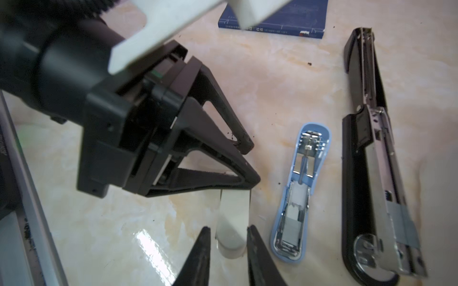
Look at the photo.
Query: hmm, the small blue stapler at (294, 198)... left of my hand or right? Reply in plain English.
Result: To grasp the small blue stapler at (294, 198), the jaws have to slide right.
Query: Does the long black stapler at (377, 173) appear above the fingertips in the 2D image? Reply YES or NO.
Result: YES.
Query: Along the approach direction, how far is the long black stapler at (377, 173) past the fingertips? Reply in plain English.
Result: The approach depth from the fingertips to the long black stapler at (377, 173) is about 4.6 cm.
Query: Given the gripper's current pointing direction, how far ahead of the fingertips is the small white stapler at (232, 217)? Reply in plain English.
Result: Along the tool axis, the small white stapler at (232, 217) sits beyond the tool tip by 1.6 cm.
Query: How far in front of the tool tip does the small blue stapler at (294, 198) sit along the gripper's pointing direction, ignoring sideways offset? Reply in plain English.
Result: Depth-wise, along the approach, the small blue stapler at (294, 198) lies in front of the fingers by 4.4 cm.
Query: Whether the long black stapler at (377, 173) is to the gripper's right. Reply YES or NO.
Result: YES
